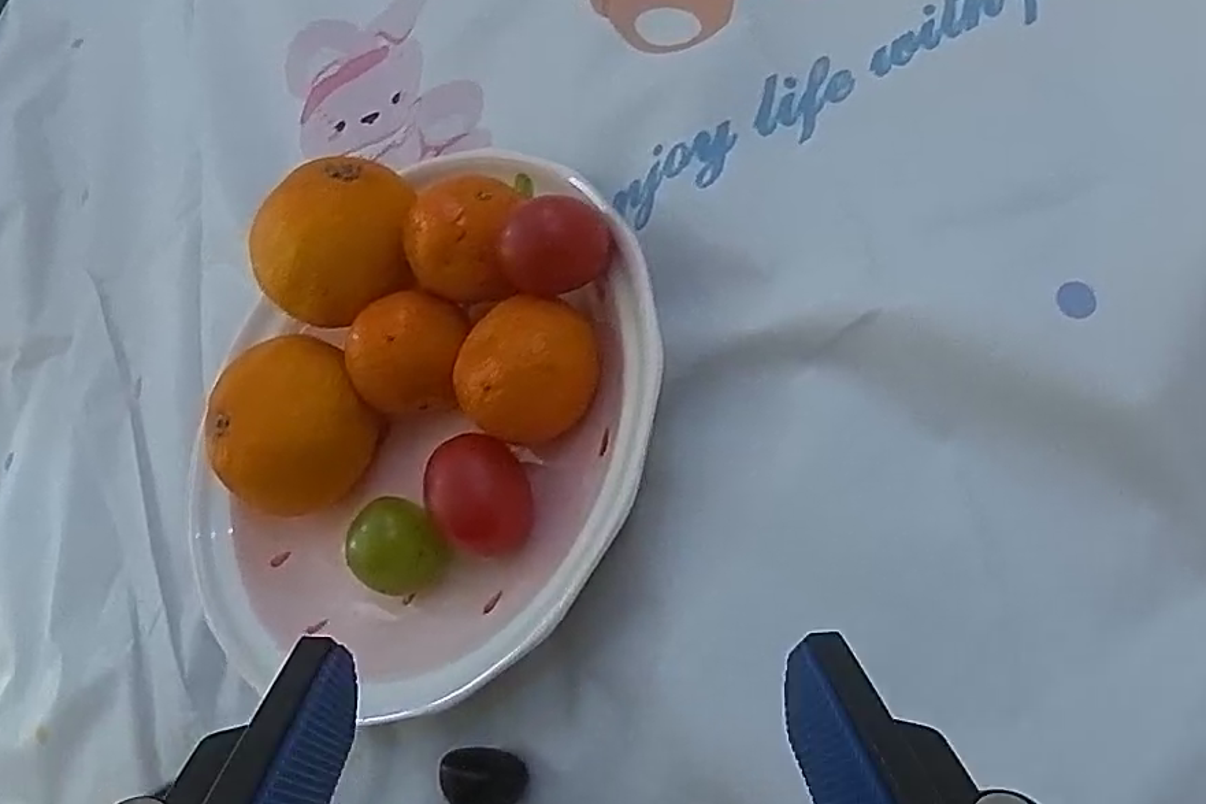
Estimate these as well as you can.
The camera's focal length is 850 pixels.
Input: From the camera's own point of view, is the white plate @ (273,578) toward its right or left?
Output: Left.
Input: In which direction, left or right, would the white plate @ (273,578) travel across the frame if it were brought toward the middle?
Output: Right.
